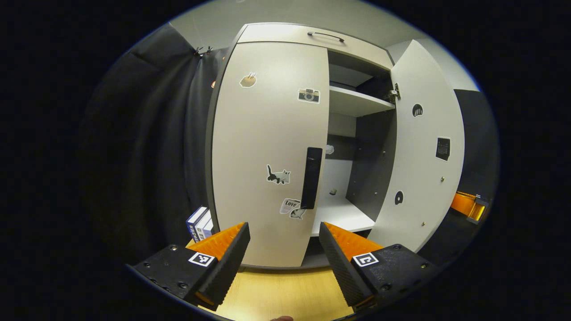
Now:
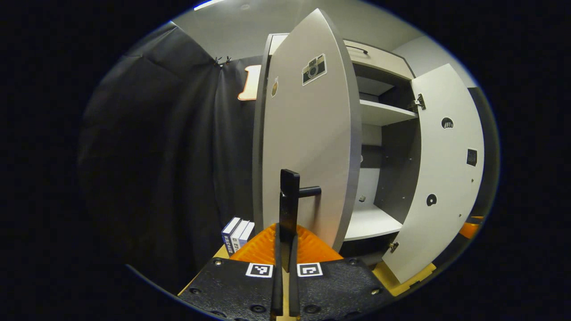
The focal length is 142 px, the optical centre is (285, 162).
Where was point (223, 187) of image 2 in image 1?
[193, 176]
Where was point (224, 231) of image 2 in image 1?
[189, 220]
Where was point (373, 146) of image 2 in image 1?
[346, 137]
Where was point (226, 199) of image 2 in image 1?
[197, 189]
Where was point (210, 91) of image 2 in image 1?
[186, 80]
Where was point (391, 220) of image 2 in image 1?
[363, 217]
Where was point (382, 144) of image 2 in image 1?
[356, 135]
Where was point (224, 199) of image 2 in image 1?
[194, 189]
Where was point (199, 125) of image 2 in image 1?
[172, 114]
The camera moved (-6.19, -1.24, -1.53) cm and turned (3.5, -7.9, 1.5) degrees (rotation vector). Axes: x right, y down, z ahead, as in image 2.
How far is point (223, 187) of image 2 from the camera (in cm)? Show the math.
Same point in image 1: (193, 176)
Lens distortion: too large to triangulate
Depth ≈ 77.2 cm
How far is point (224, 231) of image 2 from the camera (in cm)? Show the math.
Same point in image 1: (189, 220)
Lens distortion: too large to triangulate
Depth ≈ 44.5 cm
